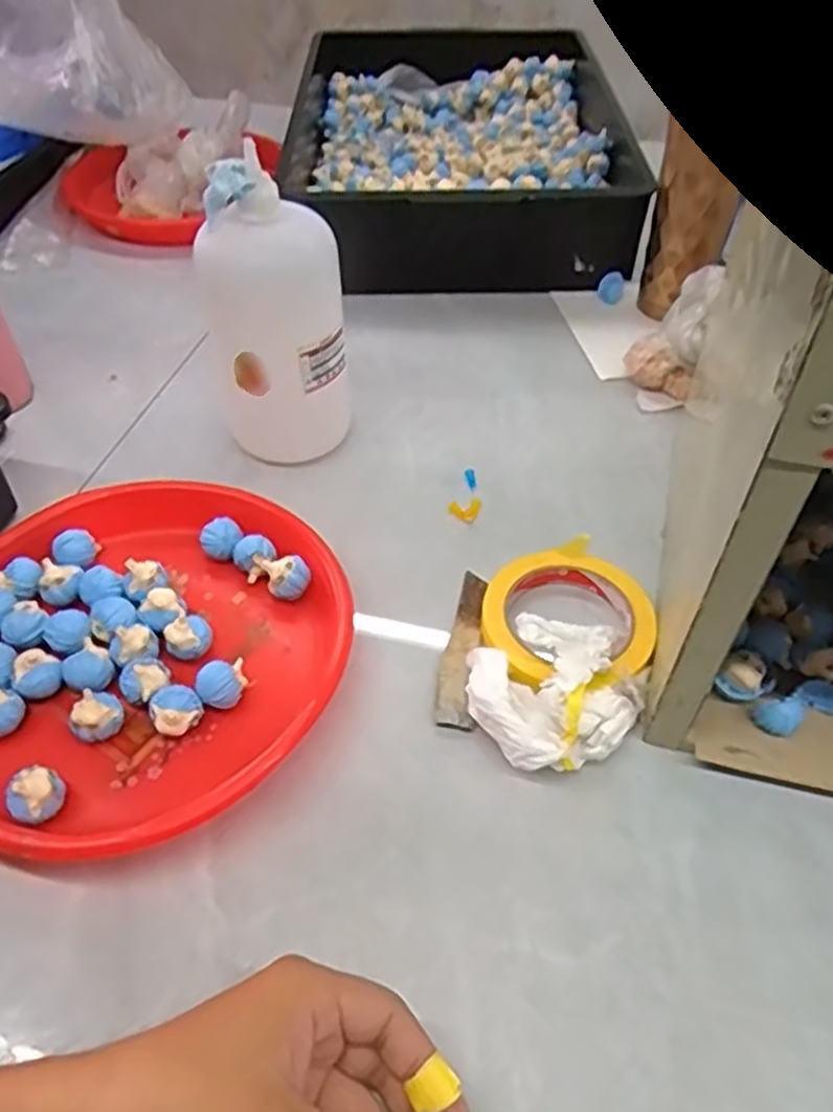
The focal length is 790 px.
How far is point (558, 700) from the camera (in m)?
0.43
